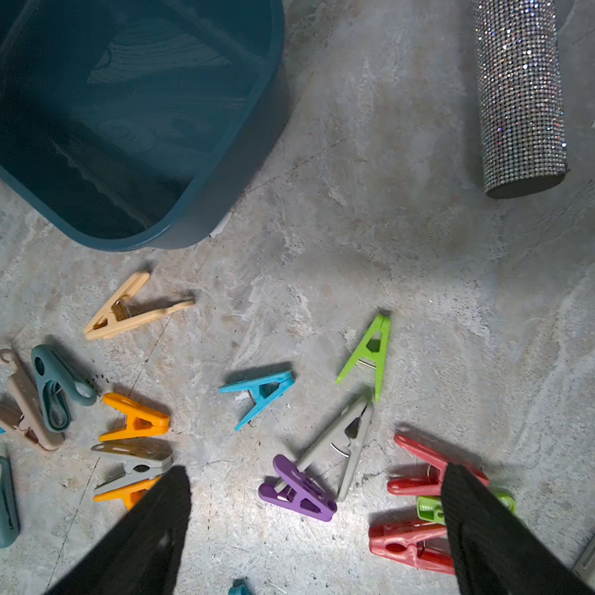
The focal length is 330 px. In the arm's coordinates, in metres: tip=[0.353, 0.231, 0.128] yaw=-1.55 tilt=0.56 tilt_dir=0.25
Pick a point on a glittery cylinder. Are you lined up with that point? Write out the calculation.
Glittery cylinder: at (518, 92)
Spot straight below the gripper: (334, 394)
Gap right in the image ≈ 0.099 m
Gap up in the image ≈ 0.157 m
Image right, in the arm's axes = (cos(yaw), sin(yaw)) = (cos(-1.55), sin(-1.55)) = (0.021, -1.000)
Image up, in the arm's axes = (-sin(yaw), cos(yaw)) = (1.000, 0.021)
Move = gap right · image right + gap up · image up = 0.099 · (0.021, -1.000) + 0.157 · (1.000, 0.021) = (0.159, -0.096) m
New position = tip + move = (0.353, 0.231) + (0.159, -0.096) = (0.512, 0.135) m
Distance to move = √(0.159² + (-0.096)²) = 0.186 m
Lined up (within 0.02 m)? 0.186 ≥ 0.02, so no
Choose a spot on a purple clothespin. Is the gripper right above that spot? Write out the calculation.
Purple clothespin: at (297, 489)
Spot straight below the gripper: (334, 394)
Gap right in the image ≈ -0.022 m
Gap up in the image ≈ -0.051 m
Image right, in the arm's axes = (cos(yaw), sin(yaw)) = (cos(-1.55), sin(-1.55)) = (0.021, -1.000)
Image up, in the arm's axes = (-sin(yaw), cos(yaw)) = (1.000, 0.021)
Move = gap right · image right + gap up · image up = -0.022 · (0.021, -1.000) + (-0.051) · (1.000, 0.021) = (-0.051, 0.021) m
New position = tip + move = (0.353, 0.231) + (-0.051, 0.021) = (0.302, 0.252) m
Distance to move = √((-0.051)² + 0.021²) = 0.055 m
Lined up (within 0.02 m)? 0.055 ≥ 0.02, so no
